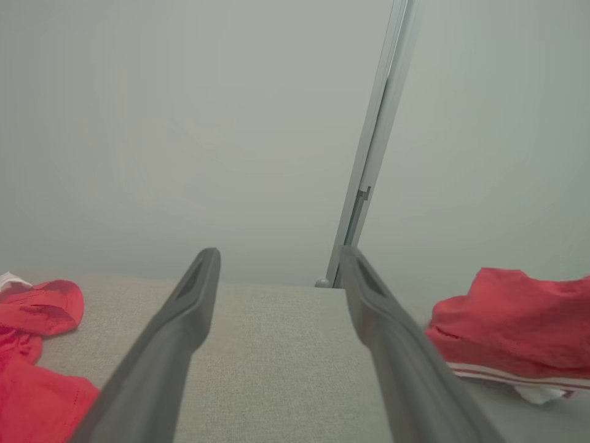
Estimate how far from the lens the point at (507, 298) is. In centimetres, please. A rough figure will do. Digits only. 31
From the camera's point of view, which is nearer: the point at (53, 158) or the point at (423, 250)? point at (53, 158)
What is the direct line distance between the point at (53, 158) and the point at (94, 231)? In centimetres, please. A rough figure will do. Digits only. 16
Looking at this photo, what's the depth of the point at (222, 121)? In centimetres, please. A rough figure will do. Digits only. 63
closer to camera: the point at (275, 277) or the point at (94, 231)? point at (94, 231)
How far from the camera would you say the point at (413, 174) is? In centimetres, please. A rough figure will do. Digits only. 78
